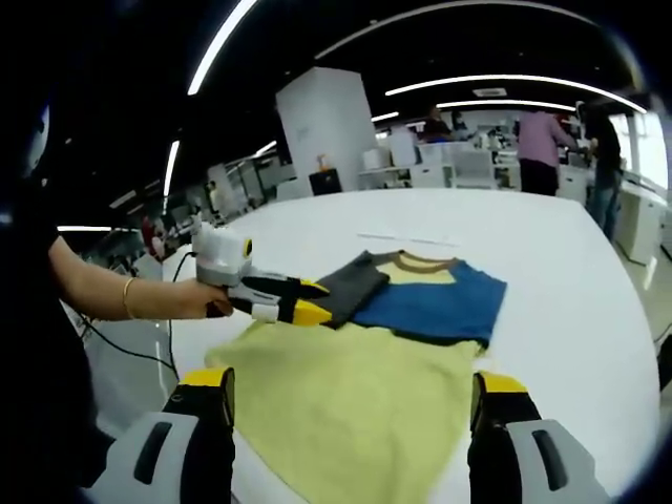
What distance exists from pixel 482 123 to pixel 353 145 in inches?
165.24

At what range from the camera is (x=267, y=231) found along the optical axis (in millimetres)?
987

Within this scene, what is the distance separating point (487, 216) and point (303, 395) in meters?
0.64

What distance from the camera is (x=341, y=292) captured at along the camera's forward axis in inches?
15.48

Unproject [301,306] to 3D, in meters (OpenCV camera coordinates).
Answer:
(-0.059, 0.044, 0.271)

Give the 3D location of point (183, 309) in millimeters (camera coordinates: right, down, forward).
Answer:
(-217, 50, 230)

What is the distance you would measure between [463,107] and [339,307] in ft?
21.74

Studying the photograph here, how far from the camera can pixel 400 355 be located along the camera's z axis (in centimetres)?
24.9

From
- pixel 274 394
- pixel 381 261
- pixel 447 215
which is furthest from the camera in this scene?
pixel 447 215

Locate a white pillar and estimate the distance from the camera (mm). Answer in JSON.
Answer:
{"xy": [320, 131], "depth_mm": 2661}

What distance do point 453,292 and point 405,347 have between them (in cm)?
12.6

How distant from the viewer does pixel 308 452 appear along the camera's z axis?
164 mm

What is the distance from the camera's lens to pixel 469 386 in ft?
0.58

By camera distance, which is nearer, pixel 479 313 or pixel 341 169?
pixel 479 313

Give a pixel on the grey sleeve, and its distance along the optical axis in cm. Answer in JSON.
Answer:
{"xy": [352, 284], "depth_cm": 40.9}

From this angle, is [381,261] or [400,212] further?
[400,212]

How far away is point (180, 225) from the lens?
4.00m

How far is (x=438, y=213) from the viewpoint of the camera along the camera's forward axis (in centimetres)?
66.1

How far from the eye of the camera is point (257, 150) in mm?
4530
